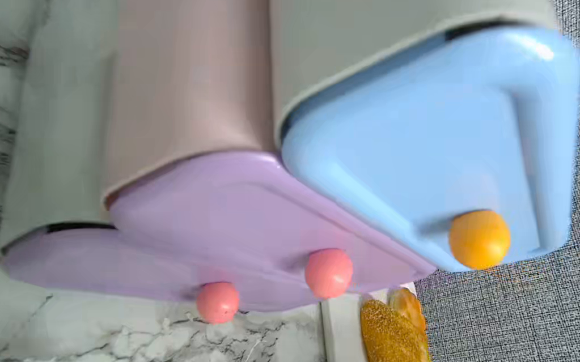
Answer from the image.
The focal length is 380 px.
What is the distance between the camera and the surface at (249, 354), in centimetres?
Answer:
28.0 centimetres
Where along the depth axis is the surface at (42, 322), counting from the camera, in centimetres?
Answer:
18.4 centimetres
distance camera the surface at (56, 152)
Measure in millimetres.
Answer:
159 millimetres
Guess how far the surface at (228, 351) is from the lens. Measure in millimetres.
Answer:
265 millimetres
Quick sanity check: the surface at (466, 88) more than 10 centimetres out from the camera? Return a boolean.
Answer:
False
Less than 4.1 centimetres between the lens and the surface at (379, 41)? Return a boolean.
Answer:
False
